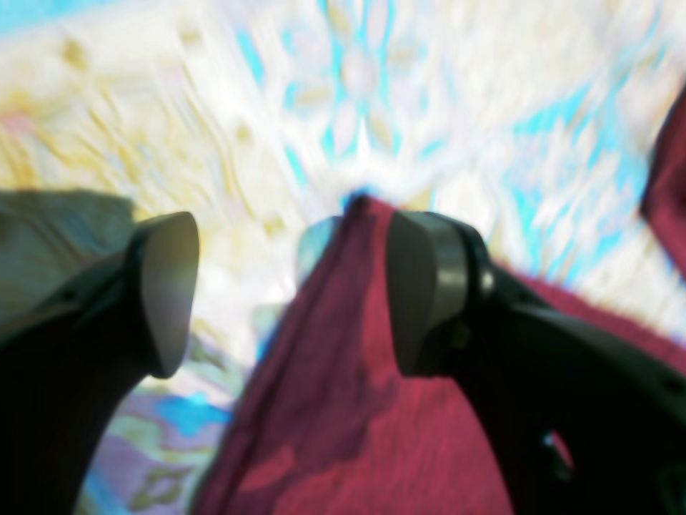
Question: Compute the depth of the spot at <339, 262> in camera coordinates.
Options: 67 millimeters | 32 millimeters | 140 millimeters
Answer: 140 millimeters

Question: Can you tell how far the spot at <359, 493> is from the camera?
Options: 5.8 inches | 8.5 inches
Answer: 5.8 inches

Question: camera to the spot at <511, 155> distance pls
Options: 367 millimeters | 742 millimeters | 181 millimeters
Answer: 181 millimeters

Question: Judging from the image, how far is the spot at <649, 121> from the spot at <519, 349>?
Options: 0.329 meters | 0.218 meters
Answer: 0.218 meters

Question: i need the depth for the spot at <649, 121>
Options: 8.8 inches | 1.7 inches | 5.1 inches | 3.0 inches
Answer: 8.8 inches

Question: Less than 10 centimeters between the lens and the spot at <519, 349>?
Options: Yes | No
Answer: Yes

